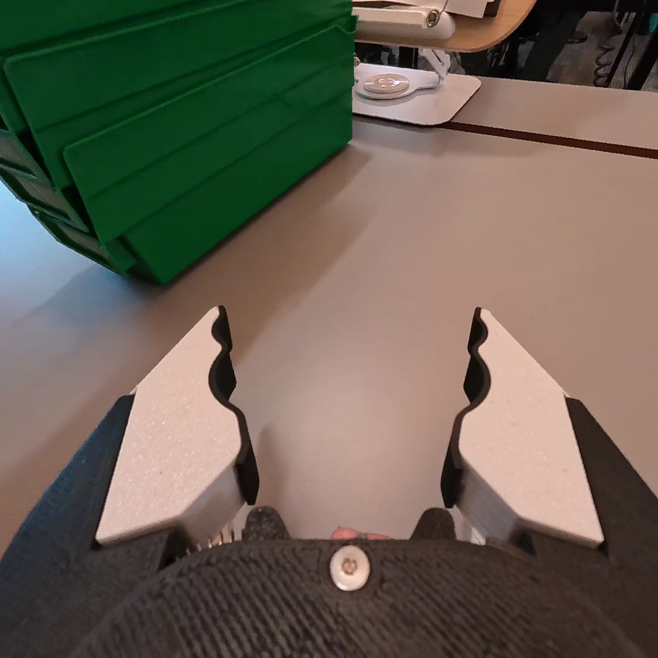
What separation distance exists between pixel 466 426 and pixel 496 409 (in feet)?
0.034

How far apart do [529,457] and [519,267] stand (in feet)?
0.708

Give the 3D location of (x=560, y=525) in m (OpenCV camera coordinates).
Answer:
(0.041, 0.034, 0.056)

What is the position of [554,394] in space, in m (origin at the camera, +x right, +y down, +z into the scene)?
(0.058, 0.017, 0.082)

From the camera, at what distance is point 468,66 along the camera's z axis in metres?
1.509

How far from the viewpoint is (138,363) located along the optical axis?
0.227 meters

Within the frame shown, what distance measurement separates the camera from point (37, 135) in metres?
0.168

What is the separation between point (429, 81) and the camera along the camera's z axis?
45.8 cm

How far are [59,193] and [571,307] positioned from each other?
0.312 m

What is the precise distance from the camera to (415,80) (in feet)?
1.535

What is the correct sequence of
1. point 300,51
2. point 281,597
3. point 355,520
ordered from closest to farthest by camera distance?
1. point 281,597
2. point 355,520
3. point 300,51

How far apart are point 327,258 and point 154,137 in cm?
13.3

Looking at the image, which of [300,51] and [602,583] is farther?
[300,51]

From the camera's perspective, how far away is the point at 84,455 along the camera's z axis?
73 mm

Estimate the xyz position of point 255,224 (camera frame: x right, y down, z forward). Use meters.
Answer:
(-0.063, -0.093, 0.308)

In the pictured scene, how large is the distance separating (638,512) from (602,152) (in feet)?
1.343

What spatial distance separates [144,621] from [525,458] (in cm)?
6.9

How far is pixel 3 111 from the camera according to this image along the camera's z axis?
158 millimetres

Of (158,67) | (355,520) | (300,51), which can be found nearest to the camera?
(355,520)

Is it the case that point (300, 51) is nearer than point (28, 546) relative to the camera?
No

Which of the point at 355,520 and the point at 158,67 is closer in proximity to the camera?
the point at 355,520

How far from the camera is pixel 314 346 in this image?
8.67 inches

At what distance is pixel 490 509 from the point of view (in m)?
0.062
